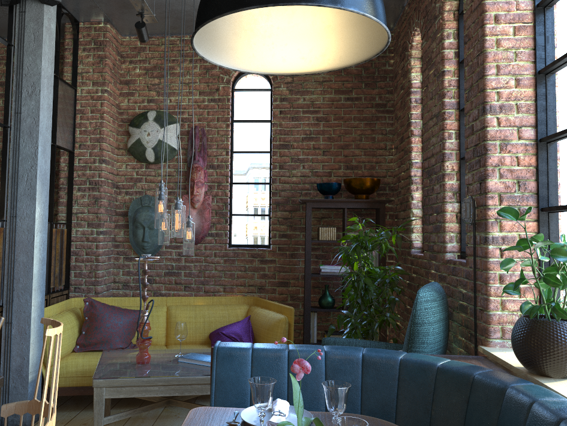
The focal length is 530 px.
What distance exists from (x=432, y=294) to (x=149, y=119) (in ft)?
10.7

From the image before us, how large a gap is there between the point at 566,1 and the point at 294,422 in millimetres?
2229

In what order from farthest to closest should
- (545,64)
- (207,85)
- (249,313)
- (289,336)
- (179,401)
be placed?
(207,85), (249,313), (289,336), (179,401), (545,64)

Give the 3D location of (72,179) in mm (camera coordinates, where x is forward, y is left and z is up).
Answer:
(4731, 1948, 304)

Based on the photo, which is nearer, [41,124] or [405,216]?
[41,124]

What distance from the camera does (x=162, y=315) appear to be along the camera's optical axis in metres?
4.66

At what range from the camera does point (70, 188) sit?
473 cm

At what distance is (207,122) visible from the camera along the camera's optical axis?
16.8 feet

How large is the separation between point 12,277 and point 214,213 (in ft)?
6.58

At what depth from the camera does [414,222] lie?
4.38 metres

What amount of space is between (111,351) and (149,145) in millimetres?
2085

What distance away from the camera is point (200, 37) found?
146 centimetres

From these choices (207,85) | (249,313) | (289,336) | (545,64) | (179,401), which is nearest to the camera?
(545,64)

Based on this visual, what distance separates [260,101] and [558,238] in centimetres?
328

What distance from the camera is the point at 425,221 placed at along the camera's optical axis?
3.90 meters

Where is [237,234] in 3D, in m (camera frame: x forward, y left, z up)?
(5.20, 0.45, -0.21)

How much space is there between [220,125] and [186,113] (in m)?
0.36

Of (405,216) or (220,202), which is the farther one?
(220,202)

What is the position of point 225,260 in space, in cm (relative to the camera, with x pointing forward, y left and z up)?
(506, 56, -45)

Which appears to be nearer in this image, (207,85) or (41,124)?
(41,124)

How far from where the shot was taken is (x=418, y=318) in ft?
8.97

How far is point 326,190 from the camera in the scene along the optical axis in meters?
4.72

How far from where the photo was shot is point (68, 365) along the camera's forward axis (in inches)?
153
